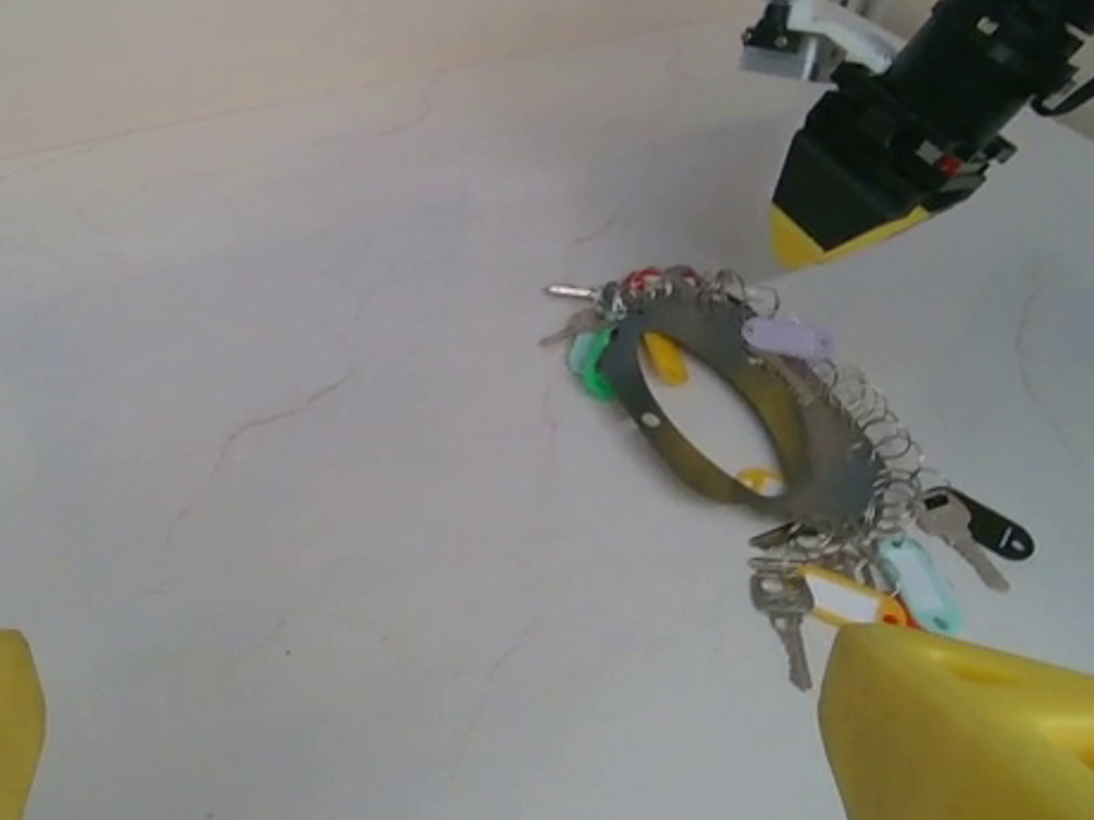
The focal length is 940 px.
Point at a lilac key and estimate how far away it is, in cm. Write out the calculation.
Pixel: (778, 337)
Edges: (743, 328), (832, 346)
Size in the image = √((832 − 743)² + (346 − 328)²) = 91 px
Real size ≈ 5.1 cm
Distance from the camera = focal length × real size / size in the image = 940 × 5.1 / 91 = 52.7 cm
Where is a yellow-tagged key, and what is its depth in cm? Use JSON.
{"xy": [666, 361], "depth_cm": 49.9}
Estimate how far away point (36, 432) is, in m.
0.445
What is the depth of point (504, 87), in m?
0.724
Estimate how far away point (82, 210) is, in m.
0.575
